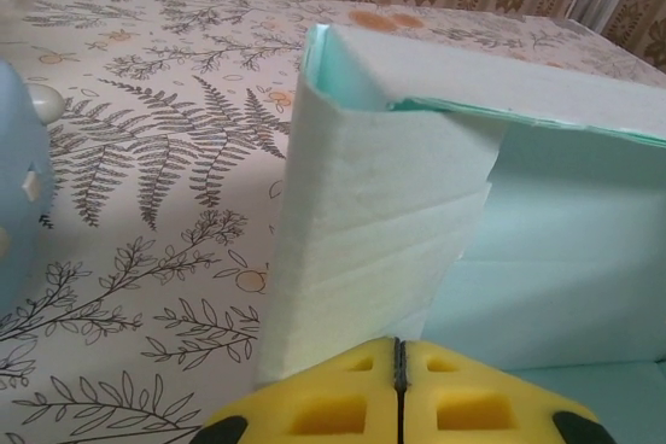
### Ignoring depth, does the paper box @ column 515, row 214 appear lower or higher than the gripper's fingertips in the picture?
Higher

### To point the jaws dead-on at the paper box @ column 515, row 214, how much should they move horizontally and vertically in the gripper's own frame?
Right: 3.2 centimeters, up: 1.1 centimeters

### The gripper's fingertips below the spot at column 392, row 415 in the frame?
No

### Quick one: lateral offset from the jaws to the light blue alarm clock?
Left: 10.3 centimeters

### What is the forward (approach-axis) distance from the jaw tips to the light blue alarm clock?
5.8 centimeters

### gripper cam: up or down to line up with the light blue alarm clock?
Up

